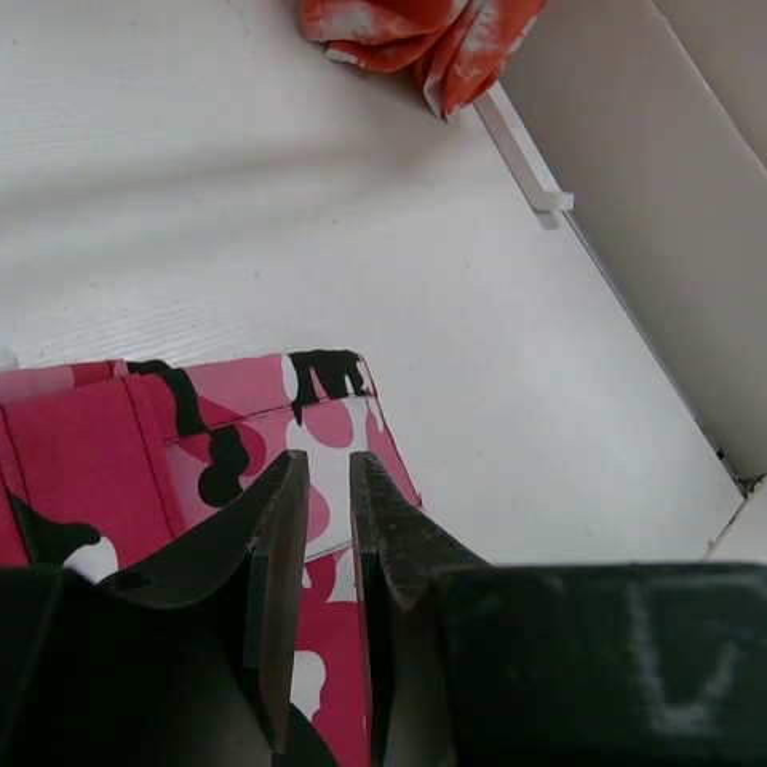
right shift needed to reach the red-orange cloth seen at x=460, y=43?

Yep.

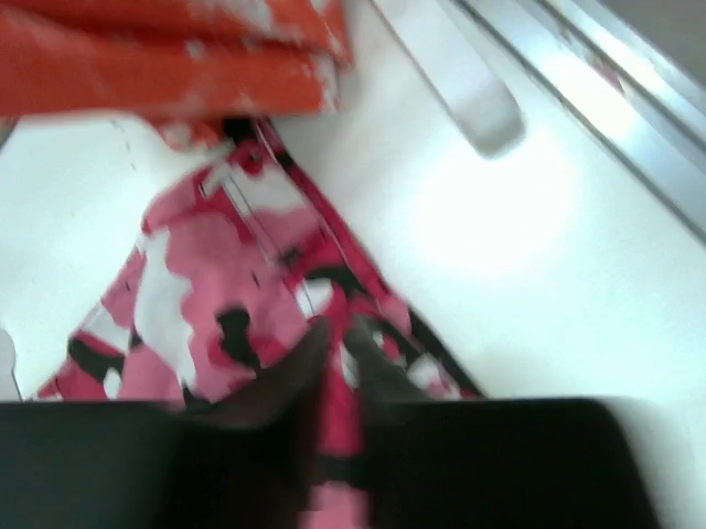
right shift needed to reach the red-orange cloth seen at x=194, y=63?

Nope.

